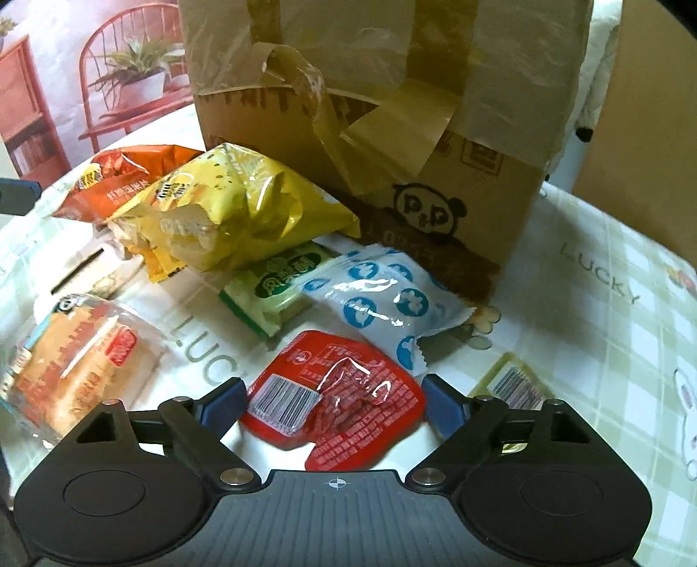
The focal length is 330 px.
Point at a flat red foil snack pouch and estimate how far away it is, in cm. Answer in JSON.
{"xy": [336, 406], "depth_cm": 14.1}
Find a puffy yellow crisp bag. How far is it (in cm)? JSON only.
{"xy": [235, 210], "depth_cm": 13.9}
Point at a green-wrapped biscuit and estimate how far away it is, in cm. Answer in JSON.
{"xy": [279, 284], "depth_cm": 19.1}
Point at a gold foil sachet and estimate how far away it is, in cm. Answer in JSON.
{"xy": [512, 384], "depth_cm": 15.7}
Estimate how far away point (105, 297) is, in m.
0.203
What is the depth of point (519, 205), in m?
0.139
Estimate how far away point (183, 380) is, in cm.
17.0
